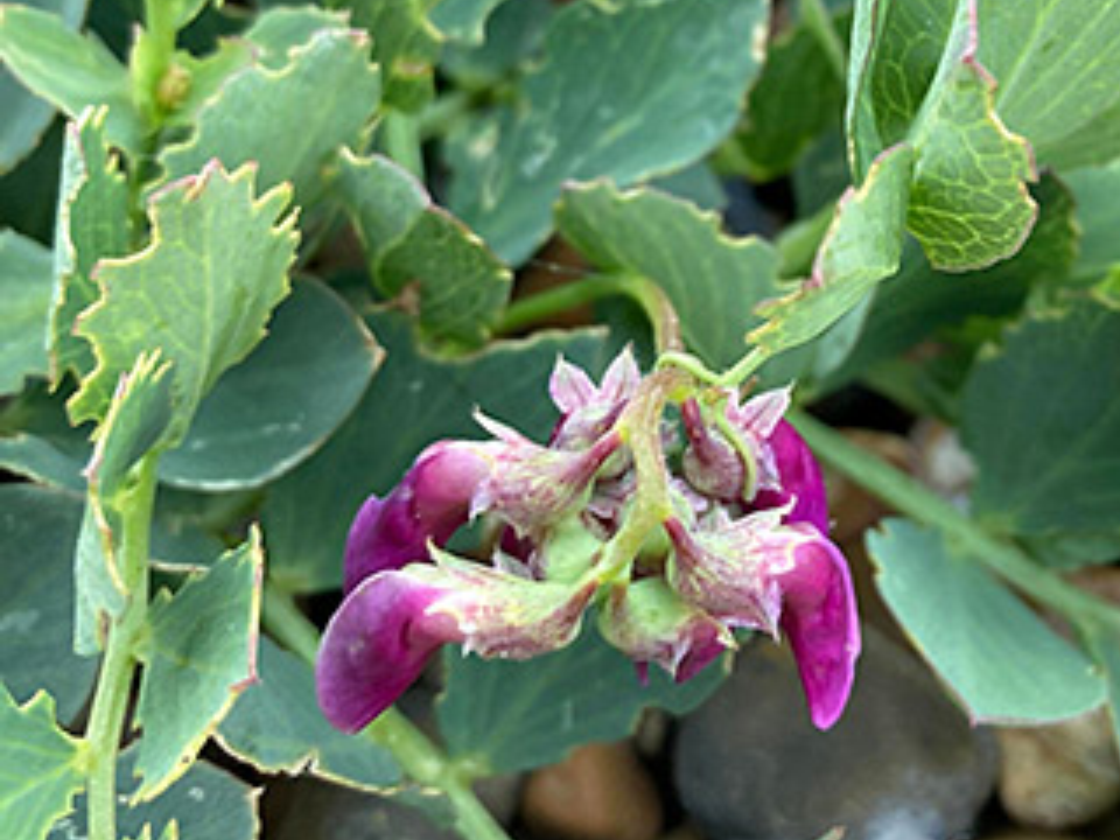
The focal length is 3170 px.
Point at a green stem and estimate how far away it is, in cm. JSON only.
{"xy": [113, 733], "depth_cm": 33.6}
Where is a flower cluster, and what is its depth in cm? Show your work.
Pixel: (603, 540)
Edges: (351, 582), (820, 512)
Size in pixels = sqrt((820 - 351)**2 + (582 - 512)**2) = 474 px
Real size ~ 4.6 cm
Distance from the camera = focal length * real size / size in pixels = 3170 * 4.6 / 474 = 30.8 cm
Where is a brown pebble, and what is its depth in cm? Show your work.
Pixel: (596, 803)
Edges: (523, 792), (663, 813)
Size in pixels = sqrt((663 - 523)**2 + (813 - 792)**2) = 142 px
Real size ~ 1.9 cm
Distance from the camera = focal length * real size / size in pixels = 3170 * 1.9 / 142 = 42.4 cm
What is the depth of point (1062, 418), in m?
0.40
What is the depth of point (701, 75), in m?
0.41
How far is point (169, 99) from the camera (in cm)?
38.1
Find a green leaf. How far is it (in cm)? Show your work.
Pixel: (404, 432)
Edges: (267, 540), (600, 334)
Size in pixels = sqrt((600 - 267)**2 + (540 - 334)**2) = 392 px
Real size ~ 4.8 cm
Distance from the camera = focal length * real size / size in pixels = 3170 * 4.8 / 392 = 38.8 cm
